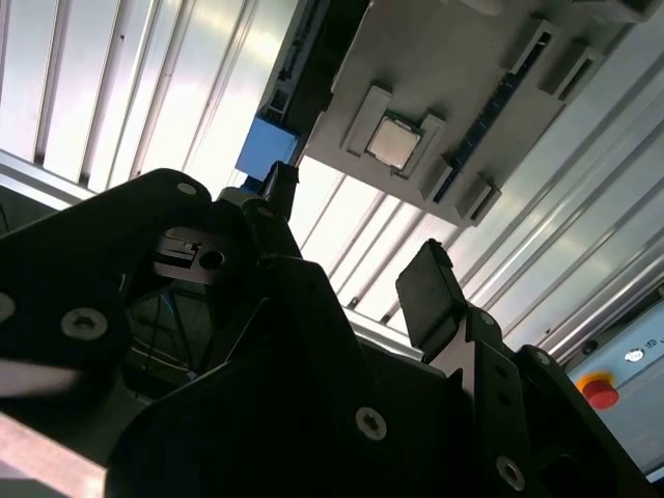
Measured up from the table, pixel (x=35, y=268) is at 28.5 centimetres.
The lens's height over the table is 33.6 centimetres.
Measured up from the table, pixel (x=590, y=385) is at 4.8 centimetres.
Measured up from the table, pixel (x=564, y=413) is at 27.0 centimetres.
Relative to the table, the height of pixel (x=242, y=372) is 28.7 centimetres.
